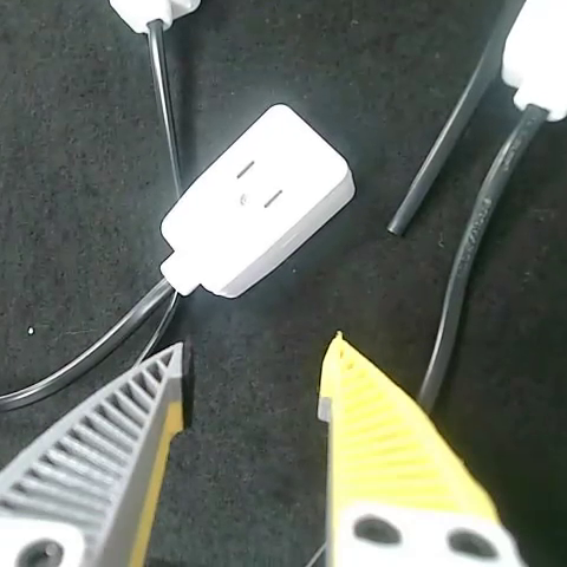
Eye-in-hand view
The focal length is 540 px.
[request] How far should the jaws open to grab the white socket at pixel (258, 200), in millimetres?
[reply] about 33 mm
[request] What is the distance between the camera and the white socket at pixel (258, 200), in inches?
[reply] about 5.6 in
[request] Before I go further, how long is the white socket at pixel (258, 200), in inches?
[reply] about 2.2 in
